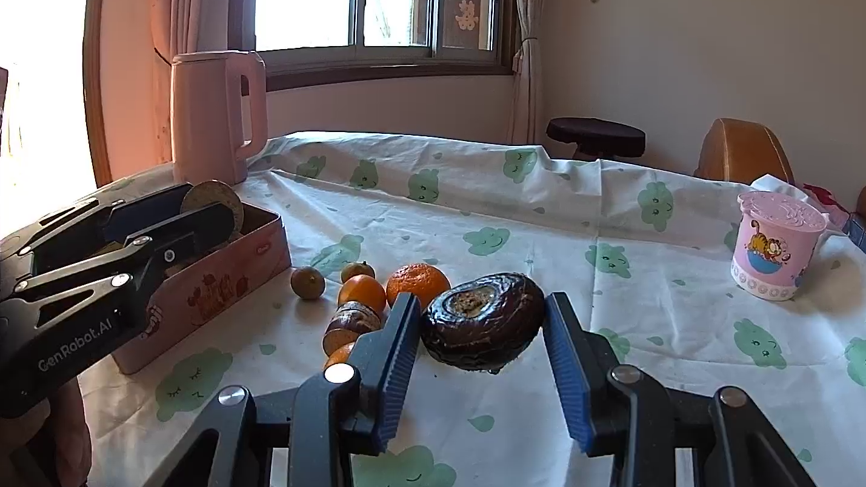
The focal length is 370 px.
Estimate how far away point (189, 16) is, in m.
0.73
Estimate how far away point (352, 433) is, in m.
0.06
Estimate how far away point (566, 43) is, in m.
2.36
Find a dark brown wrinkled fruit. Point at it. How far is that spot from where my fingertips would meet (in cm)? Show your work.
Where the fingertips would meet: at (481, 308), depth: about 12.9 cm
Dark brown wrinkled fruit: at (483, 327), depth: about 10.4 cm
Ahead = object depth - fingertip depth = 10.4 - 12.9 = -2.5 cm
Right of the fingertips: about 0.0 cm
Down from the fingertips: about -0.1 cm
Total distance = sqrt(ahead^2 + right^2 + down^2) = sqrt((-2.5)^2 + 0.0^2 + (-0.1)^2) = 2.5 cm
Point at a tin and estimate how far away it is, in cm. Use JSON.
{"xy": [220, 279], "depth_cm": 23.2}
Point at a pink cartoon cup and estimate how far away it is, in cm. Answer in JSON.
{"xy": [777, 252], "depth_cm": 25.4}
